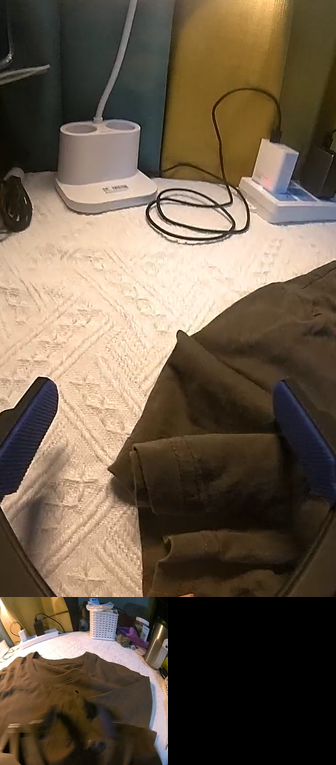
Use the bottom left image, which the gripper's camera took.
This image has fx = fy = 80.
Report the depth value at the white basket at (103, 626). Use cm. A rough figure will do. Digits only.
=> 22
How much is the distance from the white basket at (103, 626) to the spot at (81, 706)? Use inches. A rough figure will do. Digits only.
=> 10
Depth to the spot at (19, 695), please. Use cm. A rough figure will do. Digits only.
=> 13
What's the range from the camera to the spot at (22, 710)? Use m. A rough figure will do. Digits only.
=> 0.11
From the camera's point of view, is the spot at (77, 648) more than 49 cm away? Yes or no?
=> no
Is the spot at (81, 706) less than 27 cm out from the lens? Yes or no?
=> yes
